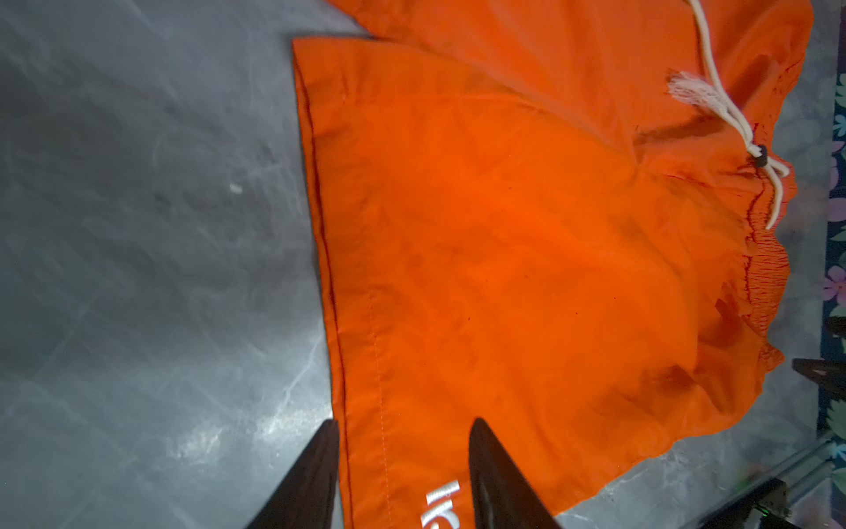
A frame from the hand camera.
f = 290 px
Down or up in the picture: which way must the drawstring at pixel (x=692, y=91) go to end up at the bright orange cloth shorts at pixel (x=553, y=263)? Answer in JSON. -> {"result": "down"}
Is rightward gripper motion going to take it toward the drawstring at pixel (x=692, y=91)? Answer in JSON. -> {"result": true}
Which way must the drawstring at pixel (x=692, y=91) move to reach the bright orange cloth shorts at pixel (x=553, y=263), left or right? Answer in JSON. -> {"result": "left"}
